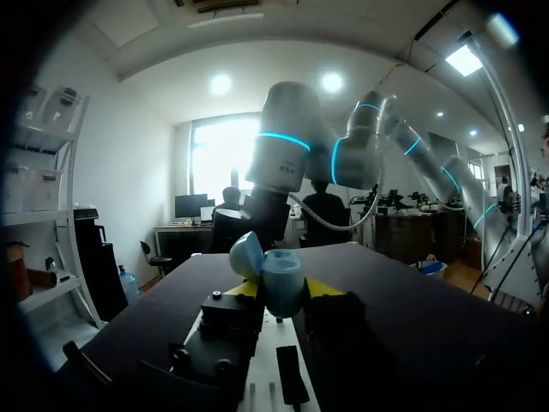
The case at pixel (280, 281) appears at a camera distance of 4 inches.
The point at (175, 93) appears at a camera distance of 70 inches.
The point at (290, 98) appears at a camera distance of 10 inches.
